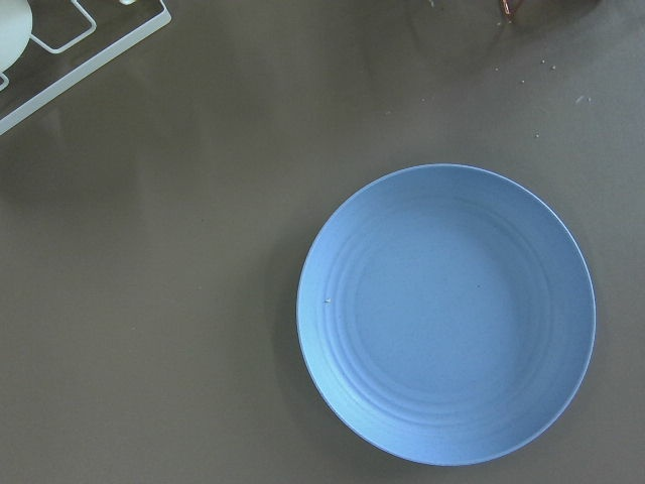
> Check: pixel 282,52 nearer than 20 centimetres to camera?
No.
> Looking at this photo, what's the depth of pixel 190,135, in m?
Roughly 0.394 metres.
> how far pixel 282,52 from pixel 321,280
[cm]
Roughly 19.8 centimetres.
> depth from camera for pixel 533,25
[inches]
Roughly 15.9 inches.
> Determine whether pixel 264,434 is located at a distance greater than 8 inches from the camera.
Yes.
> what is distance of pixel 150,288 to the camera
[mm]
Roughly 381 millimetres.
